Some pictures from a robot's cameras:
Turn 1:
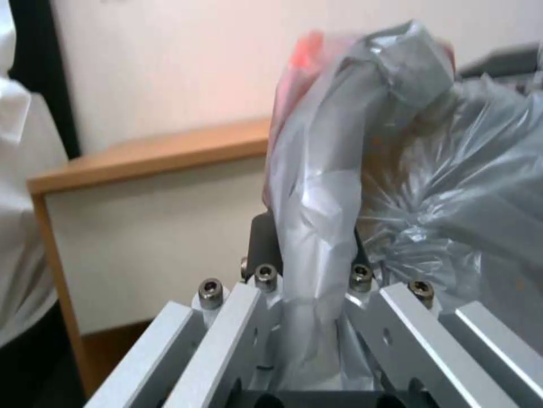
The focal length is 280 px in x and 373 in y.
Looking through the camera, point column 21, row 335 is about 340 mm away.
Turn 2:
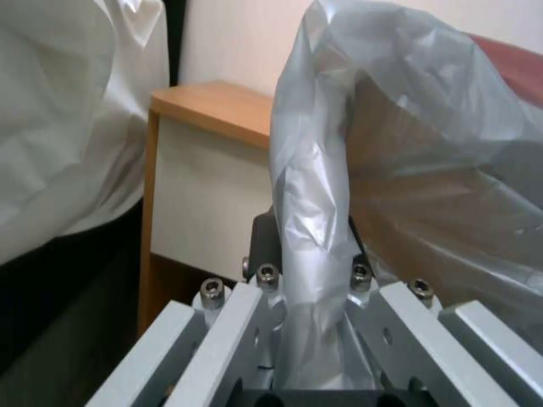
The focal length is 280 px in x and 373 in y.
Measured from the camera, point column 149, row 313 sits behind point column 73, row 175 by 113 mm.
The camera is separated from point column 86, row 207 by 331 mm.
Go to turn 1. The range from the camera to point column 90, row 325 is 352 mm.
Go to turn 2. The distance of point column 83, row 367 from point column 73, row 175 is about 315 mm.
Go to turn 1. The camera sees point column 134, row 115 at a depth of 608 mm.
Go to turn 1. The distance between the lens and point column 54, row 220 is 319 mm.
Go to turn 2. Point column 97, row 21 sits 160 mm from the camera.
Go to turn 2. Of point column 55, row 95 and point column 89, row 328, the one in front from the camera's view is point column 55, row 95.
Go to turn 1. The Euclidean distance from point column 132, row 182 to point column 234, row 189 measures 121 mm.
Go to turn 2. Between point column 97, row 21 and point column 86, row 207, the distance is 227 mm.
